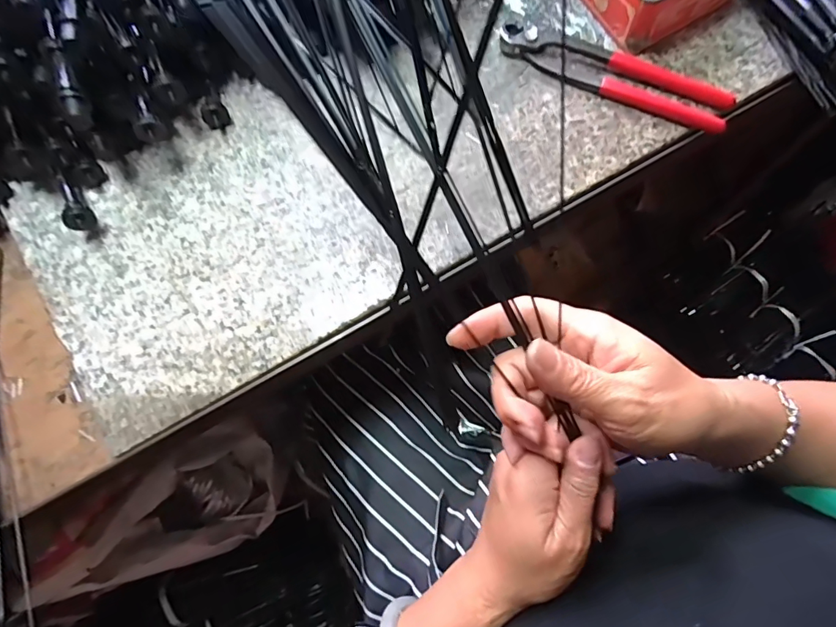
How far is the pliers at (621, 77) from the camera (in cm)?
37.3
